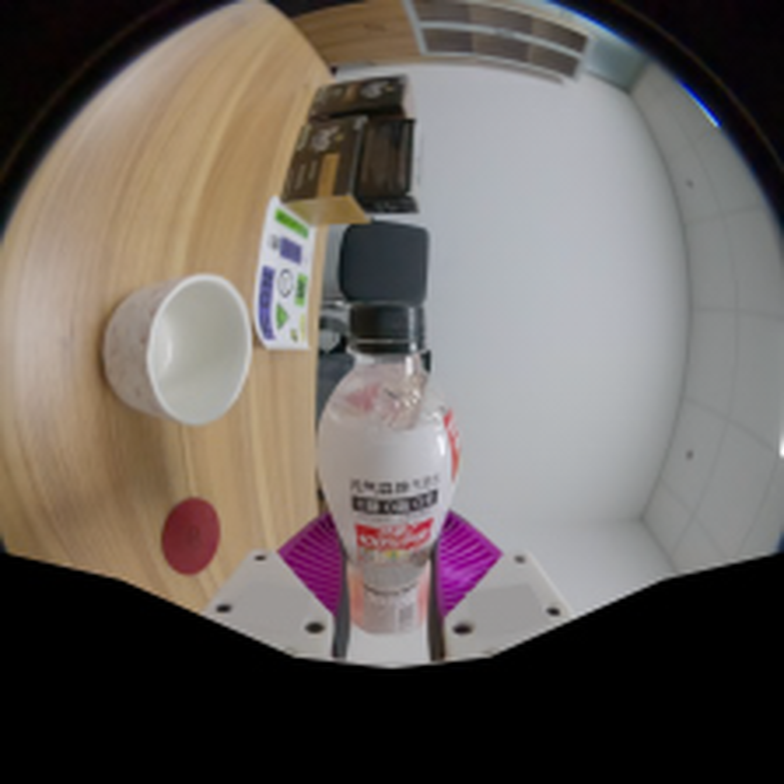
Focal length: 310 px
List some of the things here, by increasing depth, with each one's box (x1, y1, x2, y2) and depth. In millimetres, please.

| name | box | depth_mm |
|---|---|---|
| white cup | [102, 273, 252, 427] | 199 |
| red round coaster | [161, 497, 220, 574] | 228 |
| black cardboard box | [280, 116, 371, 224] | 308 |
| white card | [256, 196, 315, 350] | 367 |
| black office chair | [315, 220, 430, 420] | 1240 |

